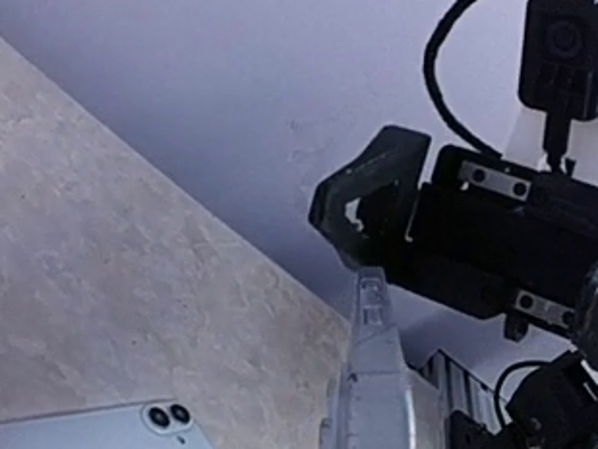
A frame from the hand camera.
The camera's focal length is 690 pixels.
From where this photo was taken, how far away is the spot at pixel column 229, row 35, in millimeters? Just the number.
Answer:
690
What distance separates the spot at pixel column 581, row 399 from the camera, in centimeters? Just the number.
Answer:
50.4
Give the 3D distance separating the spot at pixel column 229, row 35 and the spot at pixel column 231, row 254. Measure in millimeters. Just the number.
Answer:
229
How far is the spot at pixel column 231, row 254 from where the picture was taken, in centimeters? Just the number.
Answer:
63.7
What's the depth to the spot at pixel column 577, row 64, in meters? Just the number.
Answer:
0.240
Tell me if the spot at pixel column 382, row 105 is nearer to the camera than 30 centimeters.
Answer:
no
